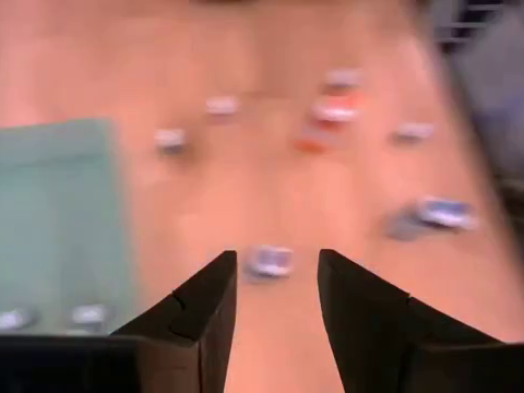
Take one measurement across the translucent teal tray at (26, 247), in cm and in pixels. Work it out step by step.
Physical span ≈ 19.1 cm
Edges: (18, 128), (22, 306)
Span in the image = √((22 − 18)² + (306 − 128)²) = 178 px
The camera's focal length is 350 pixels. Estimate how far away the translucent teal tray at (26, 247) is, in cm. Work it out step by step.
Distance from the camera = focal length × physical span ÷ span in the image = 350 × 19.1 ÷ 178 = 37.6 cm
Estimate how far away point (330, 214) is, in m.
0.48
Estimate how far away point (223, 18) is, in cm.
55.4
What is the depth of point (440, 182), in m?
0.53
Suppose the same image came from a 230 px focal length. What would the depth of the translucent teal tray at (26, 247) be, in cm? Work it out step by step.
Distance from the camera = focal length × physical span ÷ span in the image = 230 × 19.1 ÷ 178 = 24.7 cm
